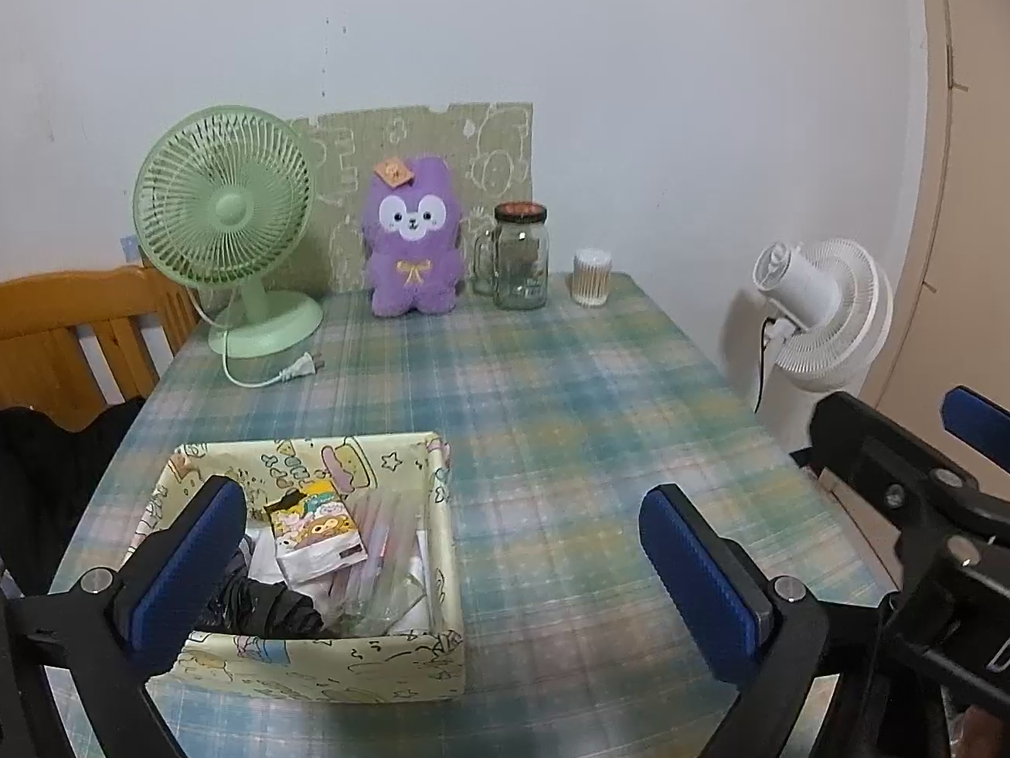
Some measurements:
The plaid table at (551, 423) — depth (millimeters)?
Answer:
461 millimeters.
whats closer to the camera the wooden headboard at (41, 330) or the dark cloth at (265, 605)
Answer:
The dark cloth.
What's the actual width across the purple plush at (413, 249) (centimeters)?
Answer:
13.2 centimeters.
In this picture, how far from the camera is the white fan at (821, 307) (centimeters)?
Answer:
61.4 centimeters.
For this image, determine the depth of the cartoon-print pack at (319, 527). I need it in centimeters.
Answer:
25.7 centimeters.
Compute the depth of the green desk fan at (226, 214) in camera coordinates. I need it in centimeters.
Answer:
46.1 centimeters.
